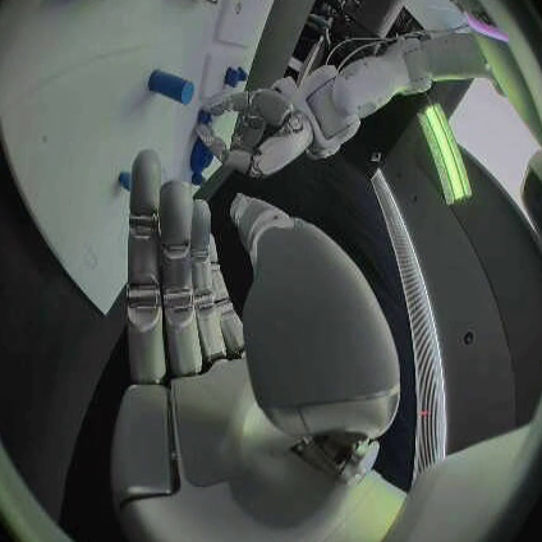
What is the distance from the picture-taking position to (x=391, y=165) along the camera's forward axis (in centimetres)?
254.4

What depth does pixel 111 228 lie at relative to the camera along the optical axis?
123mm

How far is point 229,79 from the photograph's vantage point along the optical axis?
18.8 centimetres

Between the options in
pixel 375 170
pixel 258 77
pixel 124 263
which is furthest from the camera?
pixel 375 170

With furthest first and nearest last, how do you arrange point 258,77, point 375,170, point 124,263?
point 375,170, point 258,77, point 124,263

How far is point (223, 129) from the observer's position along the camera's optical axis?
0.293m

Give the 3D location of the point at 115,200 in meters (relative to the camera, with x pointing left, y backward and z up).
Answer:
(0.143, -0.113, 0.051)

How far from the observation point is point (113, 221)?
121 mm

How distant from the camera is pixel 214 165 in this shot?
1.168 ft

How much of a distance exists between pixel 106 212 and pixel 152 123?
0.265 ft

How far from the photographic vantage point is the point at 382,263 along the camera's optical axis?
1.747m

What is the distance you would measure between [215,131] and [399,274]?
7.755 feet

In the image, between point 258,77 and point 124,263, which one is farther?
point 258,77

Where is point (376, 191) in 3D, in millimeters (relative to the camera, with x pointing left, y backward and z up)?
(-2014, -2772, 1169)

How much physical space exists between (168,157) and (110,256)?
0.118 m

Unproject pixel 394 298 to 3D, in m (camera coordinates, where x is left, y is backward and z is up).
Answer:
(-1.306, -1.559, -0.249)

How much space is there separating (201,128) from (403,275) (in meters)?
2.331

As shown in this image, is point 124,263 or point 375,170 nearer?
point 124,263

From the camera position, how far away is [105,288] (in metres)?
0.148

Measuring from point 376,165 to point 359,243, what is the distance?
213.6cm

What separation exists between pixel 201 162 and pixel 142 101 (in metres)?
0.169

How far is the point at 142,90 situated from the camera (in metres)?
0.081
